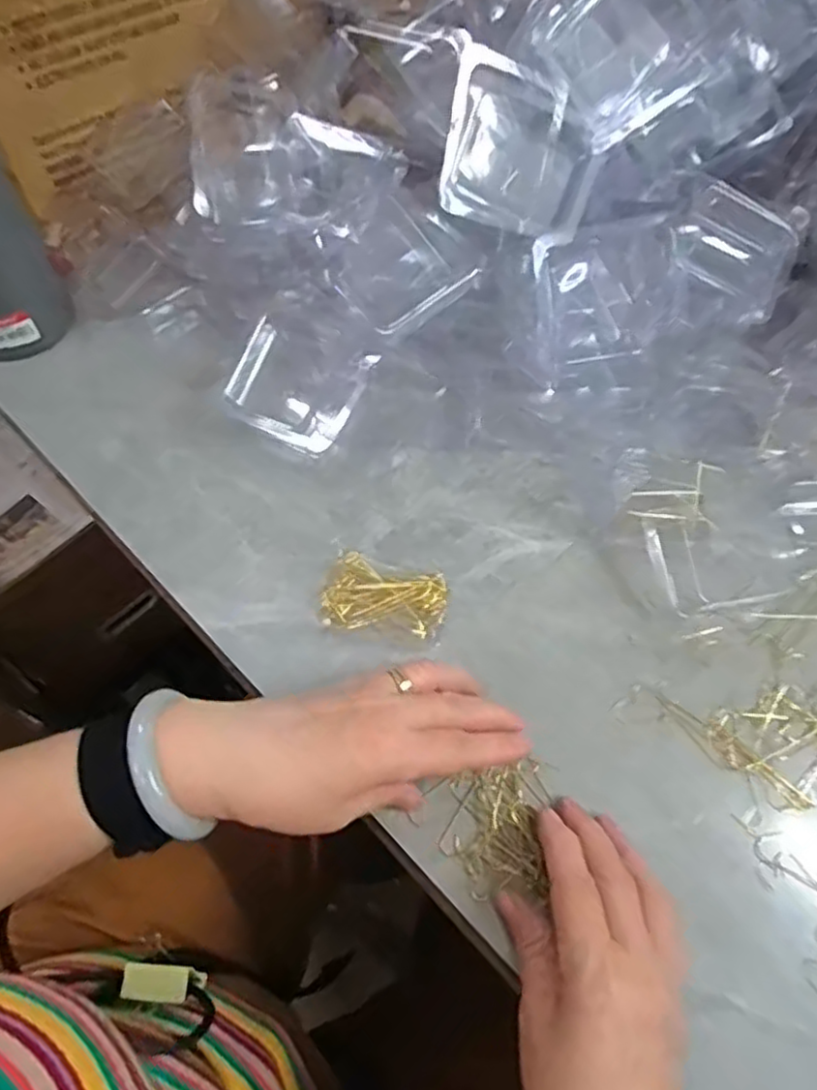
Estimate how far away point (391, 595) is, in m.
0.40
